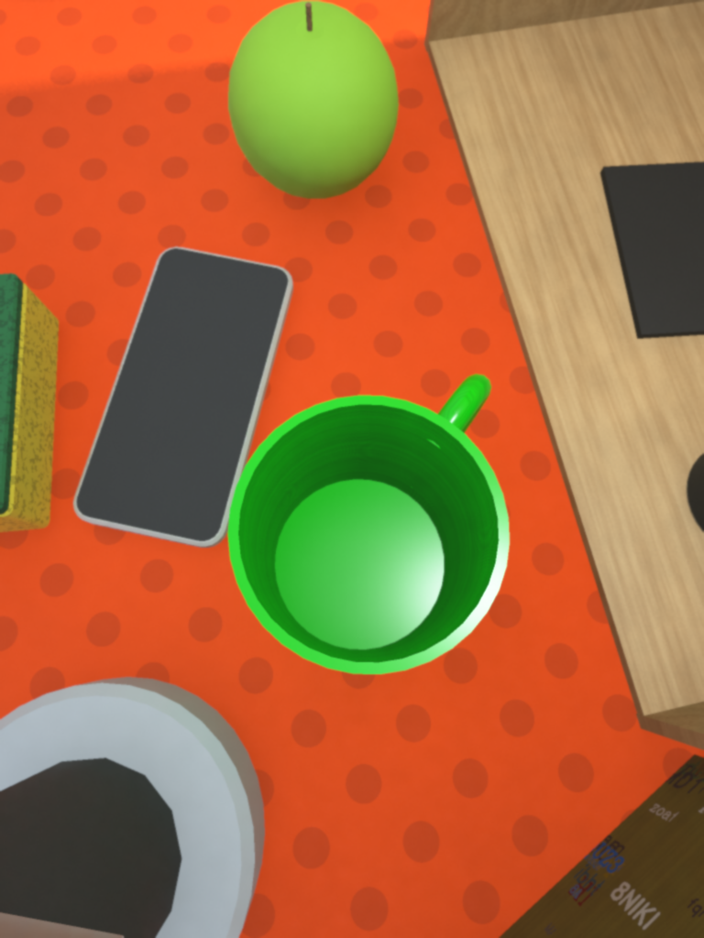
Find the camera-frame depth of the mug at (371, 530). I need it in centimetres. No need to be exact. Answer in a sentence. The picture puts the mug at (371, 530) at a depth of 26 cm.
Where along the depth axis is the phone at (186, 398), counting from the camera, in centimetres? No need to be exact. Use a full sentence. The camera's distance to the phone at (186, 398) comes out to 27 cm.
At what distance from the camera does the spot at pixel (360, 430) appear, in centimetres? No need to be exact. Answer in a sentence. Relative to the camera, the spot at pixel (360, 430) sits at a depth of 20 cm.
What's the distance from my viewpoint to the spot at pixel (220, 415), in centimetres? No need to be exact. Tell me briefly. The spot at pixel (220, 415) sits 27 cm from the camera.
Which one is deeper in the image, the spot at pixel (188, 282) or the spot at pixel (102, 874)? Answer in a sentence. Between the spot at pixel (188, 282) and the spot at pixel (102, 874), the one that lies farther from the camera is the spot at pixel (188, 282).
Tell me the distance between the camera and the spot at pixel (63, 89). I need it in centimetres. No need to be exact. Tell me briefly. The spot at pixel (63, 89) sits 33 cm from the camera.
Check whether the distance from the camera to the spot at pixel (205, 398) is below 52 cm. yes
